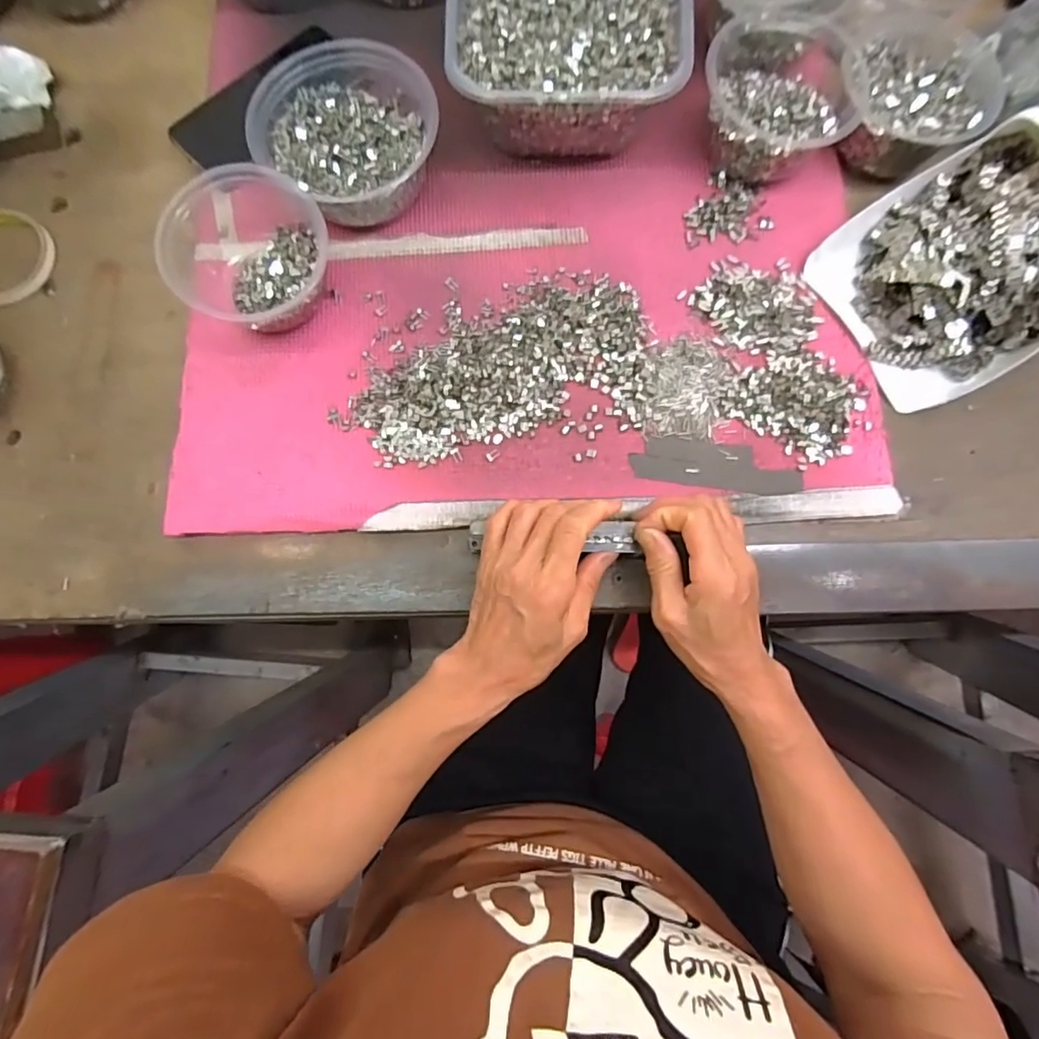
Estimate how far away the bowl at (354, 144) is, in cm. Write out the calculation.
Edges: (245, 132), (438, 132)
Actual size ≈ 14.9 cm
Apparent size = 438 - 245 = 193 px
Focal length ≈ 550 px
Distance = focal length · actual size / apparent size = 550 · 14.9 / 193 = 42.5 cm
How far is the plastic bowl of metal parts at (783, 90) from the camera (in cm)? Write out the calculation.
Edges: (771, 18), (771, 183)
Actual size ≈ 12.7 cm
Apparent size = 183 - 18 = 165 px
Distance = focal length · actual size / apparent size = 550 · 12.7 / 165 = 42.3 cm
